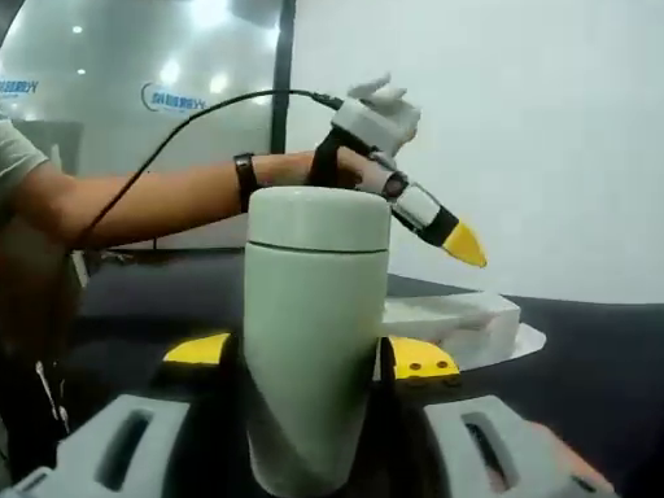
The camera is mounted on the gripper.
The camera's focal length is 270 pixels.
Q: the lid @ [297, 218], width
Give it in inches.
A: I'd estimate 0.8 inches.
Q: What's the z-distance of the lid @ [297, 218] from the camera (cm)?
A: I'd estimate 8.7 centimetres.
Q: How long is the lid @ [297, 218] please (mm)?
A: I make the lid @ [297, 218] about 52 millimetres.
